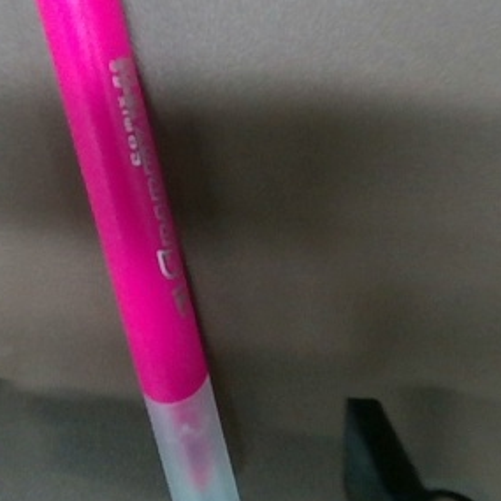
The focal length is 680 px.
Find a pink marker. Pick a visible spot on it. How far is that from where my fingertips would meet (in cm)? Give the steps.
Where the fingertips would meet: pixel (163, 419), depth ≈ 16.4 cm
Pink marker: pixel (130, 243), depth ≈ 13.9 cm
Ahead = object depth - fingertip depth = 13.9 - 16.4 = -2.5 cm
Right of the fingertips ≈ -0.5 cm
Down from the fingertips ≈ -4.6 cm
Total distance = √(ahead² + right² + down²) = √((-2.5)² + (-0.5)² + (-4.6)²) = 5.3 cm
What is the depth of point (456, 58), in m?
0.143
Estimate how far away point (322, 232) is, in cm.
15.1
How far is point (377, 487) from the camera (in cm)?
11.9
